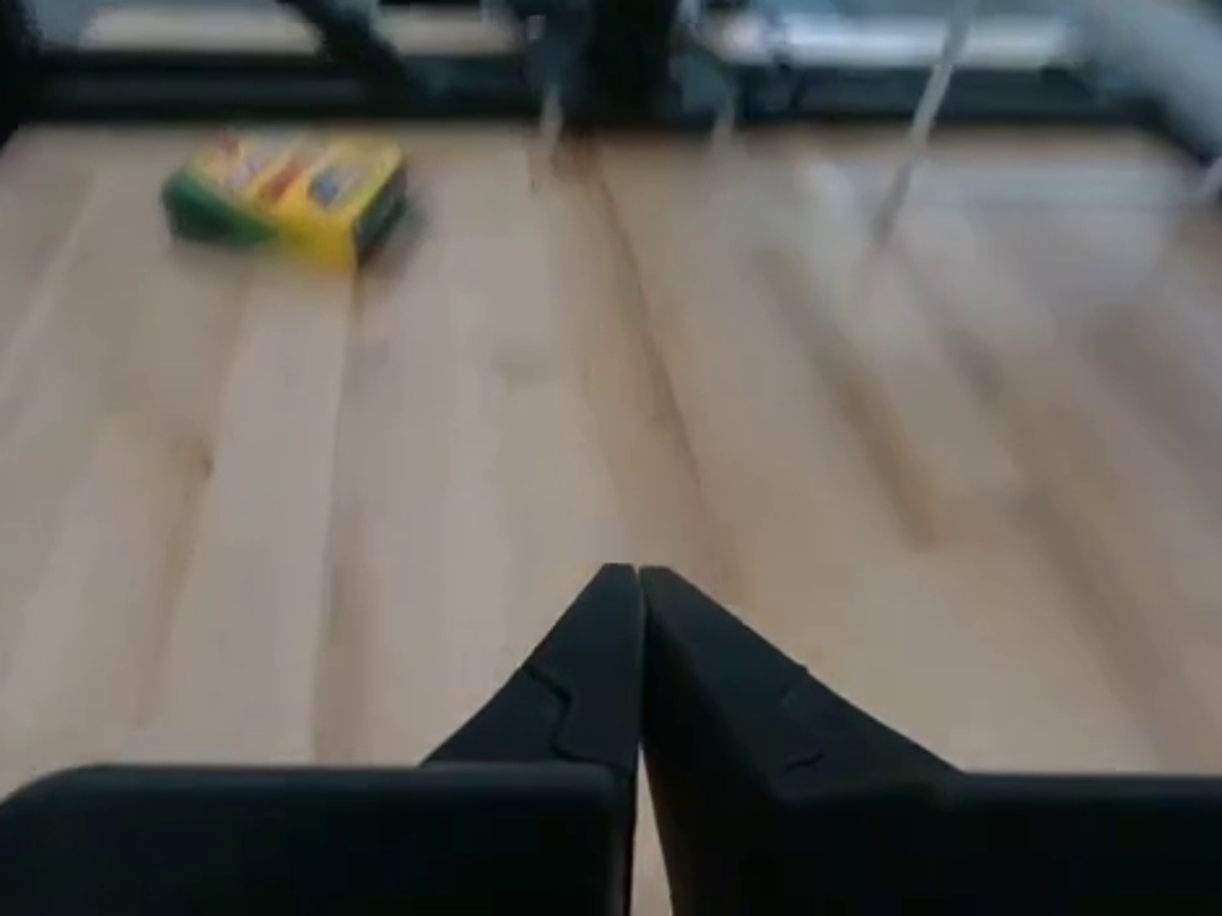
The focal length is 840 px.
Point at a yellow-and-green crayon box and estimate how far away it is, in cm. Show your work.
Position in the image: (307, 201)
Edge pixels: (164, 198), (402, 206)
Span in the image = √((402 − 164)² + (206 − 198)²) = 238 px
Real span ≈ 11.2 cm
Distance = focal length × real span ÷ span in the image = 840 × 11.2 ÷ 238 = 39.5 cm
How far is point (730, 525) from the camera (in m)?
0.309
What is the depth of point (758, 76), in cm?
55.2
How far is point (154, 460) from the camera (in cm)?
31.3
